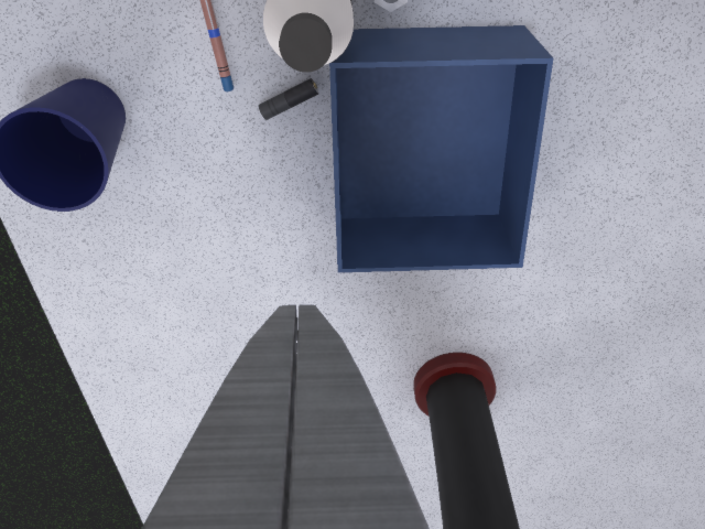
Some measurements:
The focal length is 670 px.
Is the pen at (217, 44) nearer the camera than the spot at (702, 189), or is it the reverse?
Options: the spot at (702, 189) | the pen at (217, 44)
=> the pen at (217, 44)
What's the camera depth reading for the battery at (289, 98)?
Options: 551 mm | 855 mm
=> 551 mm
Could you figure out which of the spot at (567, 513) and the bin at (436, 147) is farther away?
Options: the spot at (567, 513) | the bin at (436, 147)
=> the spot at (567, 513)
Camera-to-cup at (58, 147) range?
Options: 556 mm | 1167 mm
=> 556 mm
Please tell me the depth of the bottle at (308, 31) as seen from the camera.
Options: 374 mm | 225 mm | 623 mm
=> 374 mm
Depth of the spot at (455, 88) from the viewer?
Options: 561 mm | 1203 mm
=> 561 mm
